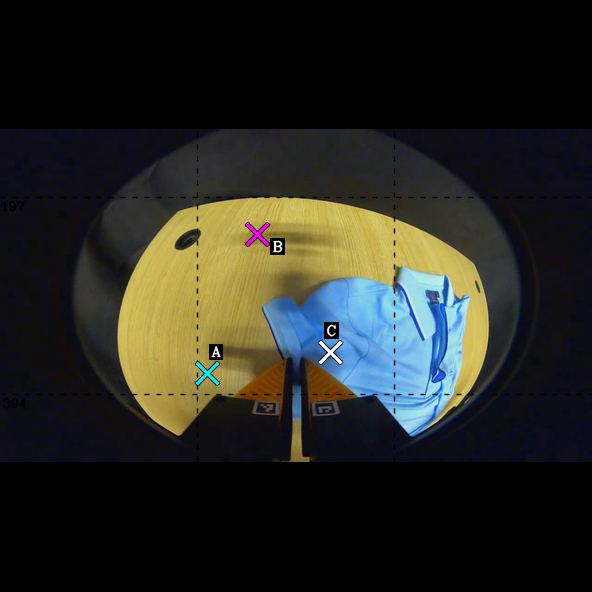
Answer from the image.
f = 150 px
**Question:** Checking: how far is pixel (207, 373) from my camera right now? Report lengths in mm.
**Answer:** 121 millimetres

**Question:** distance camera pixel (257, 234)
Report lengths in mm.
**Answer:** 199 millimetres

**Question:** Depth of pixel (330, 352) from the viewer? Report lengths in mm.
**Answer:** 138 millimetres

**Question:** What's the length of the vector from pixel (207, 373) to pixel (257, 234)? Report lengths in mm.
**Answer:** 221 millimetres

